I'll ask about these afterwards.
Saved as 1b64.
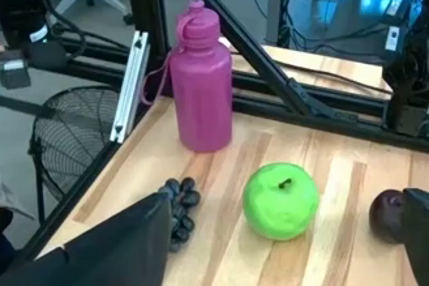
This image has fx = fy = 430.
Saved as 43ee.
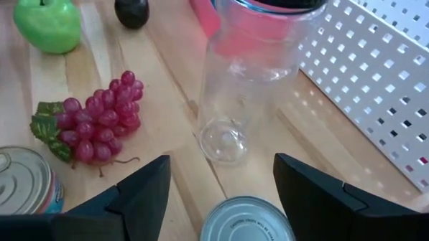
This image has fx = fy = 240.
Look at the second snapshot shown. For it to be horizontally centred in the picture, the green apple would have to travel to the right.
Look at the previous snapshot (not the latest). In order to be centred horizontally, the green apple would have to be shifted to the left.
